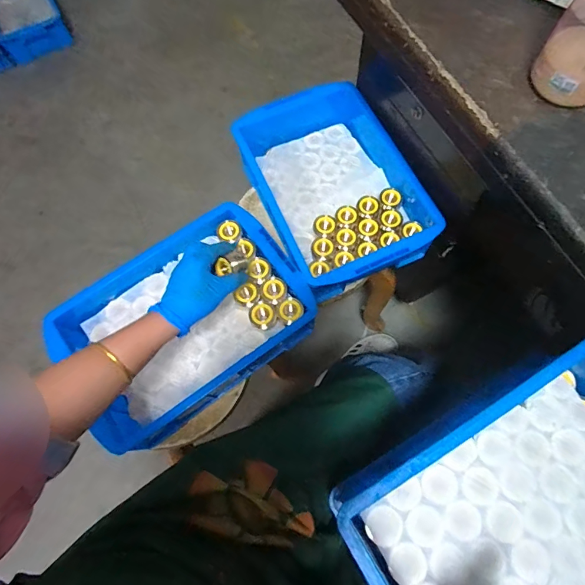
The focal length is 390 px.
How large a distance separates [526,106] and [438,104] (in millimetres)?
91

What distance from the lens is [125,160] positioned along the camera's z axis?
1.319 metres

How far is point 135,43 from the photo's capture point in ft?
4.866

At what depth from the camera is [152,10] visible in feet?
4.912

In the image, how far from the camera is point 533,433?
440mm

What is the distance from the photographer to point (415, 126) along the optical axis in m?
0.604

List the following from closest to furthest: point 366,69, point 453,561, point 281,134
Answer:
1. point 453,561
2. point 366,69
3. point 281,134

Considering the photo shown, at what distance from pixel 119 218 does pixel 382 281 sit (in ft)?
2.982

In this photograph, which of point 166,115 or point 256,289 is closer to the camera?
point 256,289

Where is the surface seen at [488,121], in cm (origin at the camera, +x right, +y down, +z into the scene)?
(19.8, -17.3, 39.3)

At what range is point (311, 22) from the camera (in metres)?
1.514

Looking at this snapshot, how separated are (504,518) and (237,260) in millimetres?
438

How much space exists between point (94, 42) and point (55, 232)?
31.36 inches

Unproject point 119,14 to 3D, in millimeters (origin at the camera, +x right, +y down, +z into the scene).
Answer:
(-660, -1061, 1507)

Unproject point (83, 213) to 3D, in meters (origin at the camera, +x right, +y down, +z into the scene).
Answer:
(-0.675, -0.256, 1.274)

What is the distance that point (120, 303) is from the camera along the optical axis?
24.70 inches

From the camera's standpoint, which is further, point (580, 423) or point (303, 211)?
point (303, 211)

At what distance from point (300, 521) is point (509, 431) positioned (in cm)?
26.2

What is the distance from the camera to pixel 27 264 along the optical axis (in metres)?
1.174

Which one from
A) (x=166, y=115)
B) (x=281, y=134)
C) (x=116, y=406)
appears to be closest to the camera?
(x=116, y=406)

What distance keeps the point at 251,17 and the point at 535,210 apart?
153.3 cm

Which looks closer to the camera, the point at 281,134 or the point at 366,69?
the point at 366,69

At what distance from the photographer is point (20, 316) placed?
4.016 ft
